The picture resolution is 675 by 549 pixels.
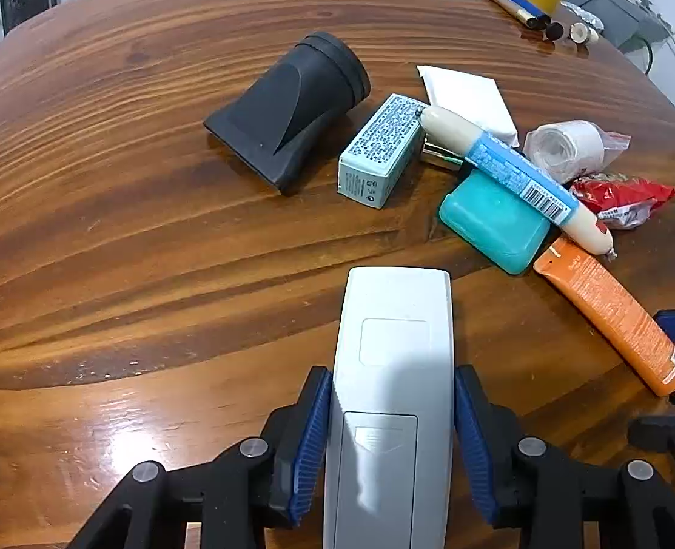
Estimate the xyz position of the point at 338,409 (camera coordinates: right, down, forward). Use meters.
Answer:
(-0.001, 0.041, 0.109)

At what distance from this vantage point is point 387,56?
0.831 feet

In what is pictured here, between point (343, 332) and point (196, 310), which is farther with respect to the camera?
point (196, 310)

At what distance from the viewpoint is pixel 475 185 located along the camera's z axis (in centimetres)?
16.8

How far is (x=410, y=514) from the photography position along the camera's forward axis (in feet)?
0.295

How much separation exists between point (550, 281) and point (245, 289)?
14.2cm

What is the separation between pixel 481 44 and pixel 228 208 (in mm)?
289

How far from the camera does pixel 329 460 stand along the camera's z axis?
0.101 meters

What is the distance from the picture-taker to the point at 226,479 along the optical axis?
70 mm

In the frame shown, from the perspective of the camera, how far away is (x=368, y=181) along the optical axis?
16.2cm

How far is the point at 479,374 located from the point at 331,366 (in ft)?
0.201

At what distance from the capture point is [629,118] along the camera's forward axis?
0.271 metres

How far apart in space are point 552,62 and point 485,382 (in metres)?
0.355

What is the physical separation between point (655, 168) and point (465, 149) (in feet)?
0.775

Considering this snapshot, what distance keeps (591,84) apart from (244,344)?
409 millimetres

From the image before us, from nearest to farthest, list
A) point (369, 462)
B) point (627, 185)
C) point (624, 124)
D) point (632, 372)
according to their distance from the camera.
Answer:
point (369, 462)
point (632, 372)
point (627, 185)
point (624, 124)

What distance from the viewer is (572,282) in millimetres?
152

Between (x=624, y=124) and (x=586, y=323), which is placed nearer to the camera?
(x=586, y=323)

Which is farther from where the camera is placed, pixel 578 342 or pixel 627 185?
pixel 627 185

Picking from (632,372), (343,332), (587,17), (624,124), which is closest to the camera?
(343,332)

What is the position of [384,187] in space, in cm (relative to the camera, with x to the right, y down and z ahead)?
(2.0, -3.9, 16.2)

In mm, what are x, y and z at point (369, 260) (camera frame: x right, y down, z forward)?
(14, -6, 164)

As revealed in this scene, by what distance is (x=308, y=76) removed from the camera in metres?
0.164
